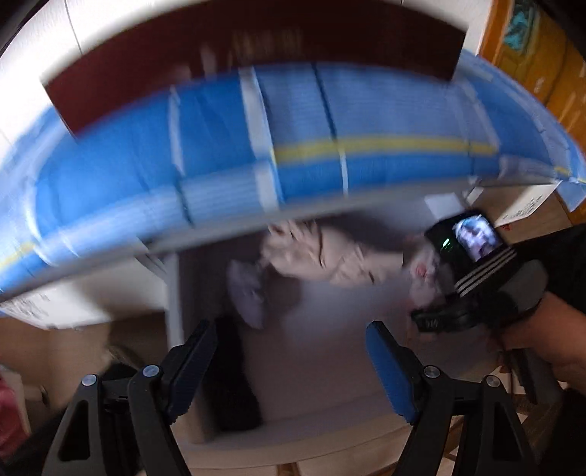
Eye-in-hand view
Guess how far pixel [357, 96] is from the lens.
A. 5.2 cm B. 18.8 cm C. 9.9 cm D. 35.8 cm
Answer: C
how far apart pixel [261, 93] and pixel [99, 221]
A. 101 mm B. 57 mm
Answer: A
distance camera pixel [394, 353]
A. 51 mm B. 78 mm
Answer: B
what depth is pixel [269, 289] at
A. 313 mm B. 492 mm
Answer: A
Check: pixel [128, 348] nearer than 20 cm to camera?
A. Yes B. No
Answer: B
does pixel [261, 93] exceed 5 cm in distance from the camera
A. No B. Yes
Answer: B
